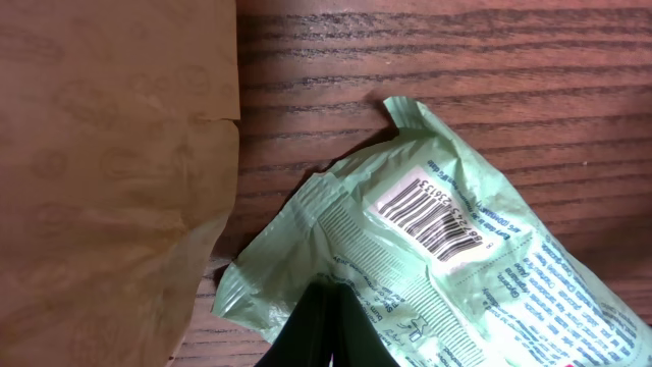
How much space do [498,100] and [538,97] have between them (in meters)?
0.014

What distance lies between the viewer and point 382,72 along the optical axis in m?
0.082

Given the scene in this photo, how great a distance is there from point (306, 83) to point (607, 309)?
0.339ft

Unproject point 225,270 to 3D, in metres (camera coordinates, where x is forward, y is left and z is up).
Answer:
(0.091, 0.028, -0.024)

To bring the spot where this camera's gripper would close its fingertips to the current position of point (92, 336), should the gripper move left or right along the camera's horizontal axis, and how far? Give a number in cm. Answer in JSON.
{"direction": "left", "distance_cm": 3.6}

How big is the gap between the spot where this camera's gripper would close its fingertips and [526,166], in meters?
0.076

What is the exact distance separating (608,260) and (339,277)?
122mm

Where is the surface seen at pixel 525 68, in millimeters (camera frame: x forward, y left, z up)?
(91, -55, 32)

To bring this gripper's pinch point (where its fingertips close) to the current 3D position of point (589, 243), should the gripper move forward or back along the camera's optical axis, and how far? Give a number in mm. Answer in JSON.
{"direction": "forward", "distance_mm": 32}

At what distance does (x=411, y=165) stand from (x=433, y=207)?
0.012m

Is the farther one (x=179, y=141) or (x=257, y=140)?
(x=257, y=140)

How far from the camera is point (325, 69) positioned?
78 millimetres

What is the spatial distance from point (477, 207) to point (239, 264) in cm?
6.5

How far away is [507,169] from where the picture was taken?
0.103m

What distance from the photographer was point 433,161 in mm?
82

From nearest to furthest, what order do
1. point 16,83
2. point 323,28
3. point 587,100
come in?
point 16,83 < point 323,28 < point 587,100

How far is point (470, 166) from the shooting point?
0.082 m

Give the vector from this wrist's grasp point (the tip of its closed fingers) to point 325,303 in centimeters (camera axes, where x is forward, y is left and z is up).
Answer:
(-1.3, 0.0, 0.4)

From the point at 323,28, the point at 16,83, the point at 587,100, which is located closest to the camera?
the point at 16,83

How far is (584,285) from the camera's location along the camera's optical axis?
8.9 centimetres

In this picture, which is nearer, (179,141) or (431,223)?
(179,141)

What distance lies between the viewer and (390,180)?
0.083 metres

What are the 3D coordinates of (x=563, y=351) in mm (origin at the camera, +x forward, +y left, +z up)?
(94, -68, -48)

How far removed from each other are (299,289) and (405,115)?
5.4 centimetres

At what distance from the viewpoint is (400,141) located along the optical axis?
0.086m

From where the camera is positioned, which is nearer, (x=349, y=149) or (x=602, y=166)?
(x=349, y=149)

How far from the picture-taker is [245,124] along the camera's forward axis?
0.078 metres
